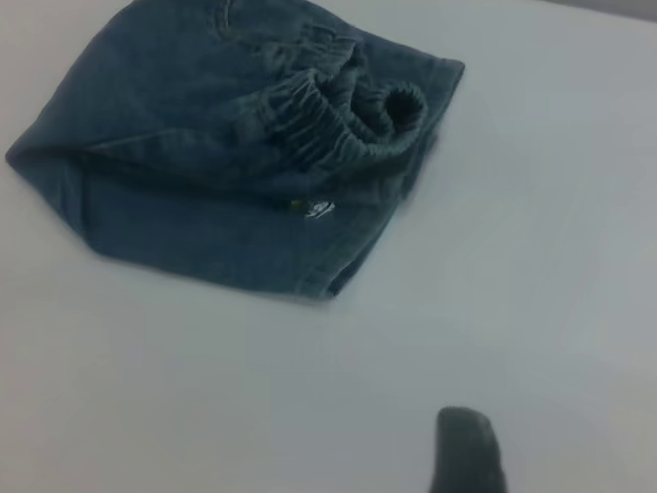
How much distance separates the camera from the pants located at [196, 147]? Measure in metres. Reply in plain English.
The camera is separated from the pants located at [196, 147] by 0.544 metres.
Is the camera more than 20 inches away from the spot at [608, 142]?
yes
